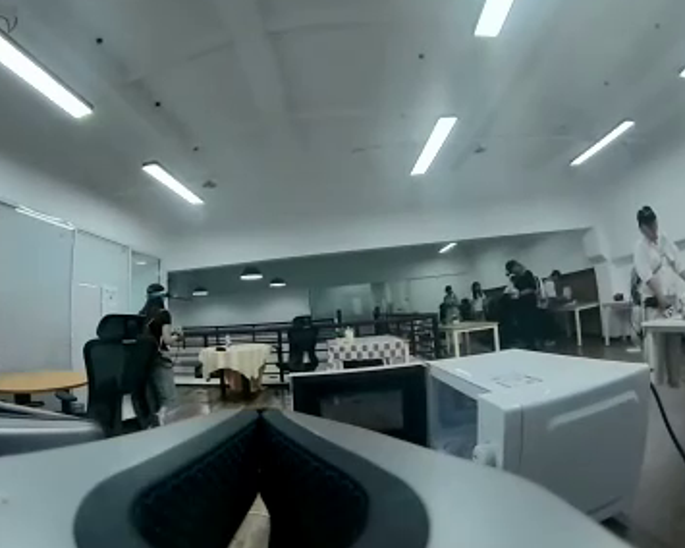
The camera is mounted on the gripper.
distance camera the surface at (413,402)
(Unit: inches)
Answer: about 30.0 inches
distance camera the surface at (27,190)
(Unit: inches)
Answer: about 75.7 inches
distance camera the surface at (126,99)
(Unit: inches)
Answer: about 94.3 inches
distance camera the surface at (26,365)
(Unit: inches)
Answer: about 69.6 inches
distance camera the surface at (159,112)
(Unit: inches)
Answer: about 110.4 inches
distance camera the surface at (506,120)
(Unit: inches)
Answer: about 149.8 inches
